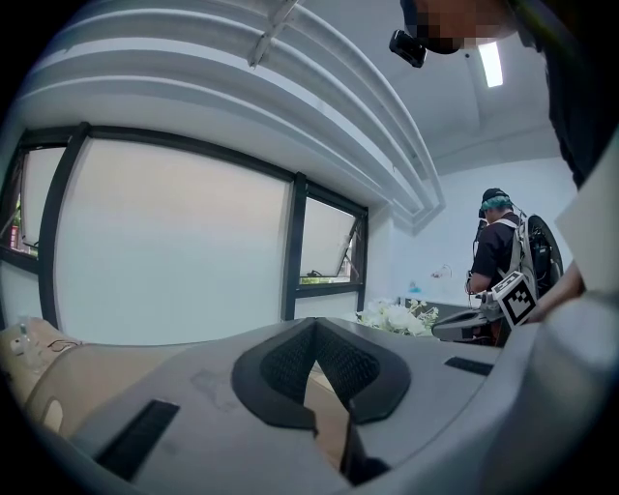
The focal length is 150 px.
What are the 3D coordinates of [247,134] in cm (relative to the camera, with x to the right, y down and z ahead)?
(-36.0, -63.8, 66.4)

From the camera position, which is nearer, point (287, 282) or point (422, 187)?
point (287, 282)

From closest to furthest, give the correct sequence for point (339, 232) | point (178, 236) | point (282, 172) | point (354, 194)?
point (178, 236) → point (282, 172) → point (354, 194) → point (339, 232)

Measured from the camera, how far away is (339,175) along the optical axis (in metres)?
1.045

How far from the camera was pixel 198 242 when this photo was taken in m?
0.710

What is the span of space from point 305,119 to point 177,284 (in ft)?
4.093

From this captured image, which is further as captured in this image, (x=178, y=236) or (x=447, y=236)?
(x=447, y=236)

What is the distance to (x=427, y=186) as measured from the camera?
61.34 inches

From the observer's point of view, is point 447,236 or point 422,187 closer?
point 422,187

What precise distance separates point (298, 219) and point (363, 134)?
76.5 cm

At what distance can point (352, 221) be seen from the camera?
168.3 centimetres

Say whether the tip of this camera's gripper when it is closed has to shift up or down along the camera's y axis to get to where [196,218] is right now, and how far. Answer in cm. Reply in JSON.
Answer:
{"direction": "up", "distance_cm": 21.9}

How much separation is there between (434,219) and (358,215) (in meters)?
1.309

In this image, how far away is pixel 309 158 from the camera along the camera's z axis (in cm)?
87.2

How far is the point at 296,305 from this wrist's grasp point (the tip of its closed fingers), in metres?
1.027

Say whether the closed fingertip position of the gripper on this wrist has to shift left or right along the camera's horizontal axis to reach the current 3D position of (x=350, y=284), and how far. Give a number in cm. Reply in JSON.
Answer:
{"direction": "right", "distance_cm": 38.5}

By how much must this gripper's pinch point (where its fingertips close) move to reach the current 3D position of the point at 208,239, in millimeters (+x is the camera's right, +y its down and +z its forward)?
(-601, -104, 635)

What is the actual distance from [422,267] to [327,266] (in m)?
1.495

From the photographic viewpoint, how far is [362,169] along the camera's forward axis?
1.172 meters

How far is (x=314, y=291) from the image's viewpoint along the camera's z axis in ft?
3.696

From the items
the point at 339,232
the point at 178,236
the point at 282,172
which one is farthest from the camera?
the point at 339,232

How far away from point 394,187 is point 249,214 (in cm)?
151.7

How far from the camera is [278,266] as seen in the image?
101.7 centimetres

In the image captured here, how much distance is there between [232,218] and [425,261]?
238.4cm

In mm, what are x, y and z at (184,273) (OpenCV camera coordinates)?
(-699, 139, 654)

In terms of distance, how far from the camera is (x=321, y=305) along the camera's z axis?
1209mm

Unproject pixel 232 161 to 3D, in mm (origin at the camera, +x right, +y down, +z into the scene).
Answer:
(-513, -564, 810)
